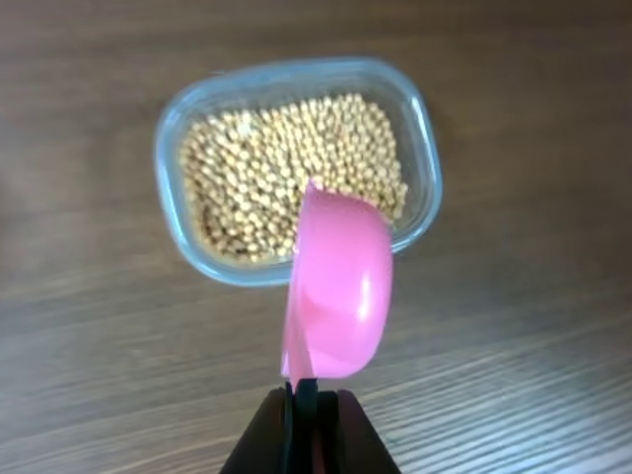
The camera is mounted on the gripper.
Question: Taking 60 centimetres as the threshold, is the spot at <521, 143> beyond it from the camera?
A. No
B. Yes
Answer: A

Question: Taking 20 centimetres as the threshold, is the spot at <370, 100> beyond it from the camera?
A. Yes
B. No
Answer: A

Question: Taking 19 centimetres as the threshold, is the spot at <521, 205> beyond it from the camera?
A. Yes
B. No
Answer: A

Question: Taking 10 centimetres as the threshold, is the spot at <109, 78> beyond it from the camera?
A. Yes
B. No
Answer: A

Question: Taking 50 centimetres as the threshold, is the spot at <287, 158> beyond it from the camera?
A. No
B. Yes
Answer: A

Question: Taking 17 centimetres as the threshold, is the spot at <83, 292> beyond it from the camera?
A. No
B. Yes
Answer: B

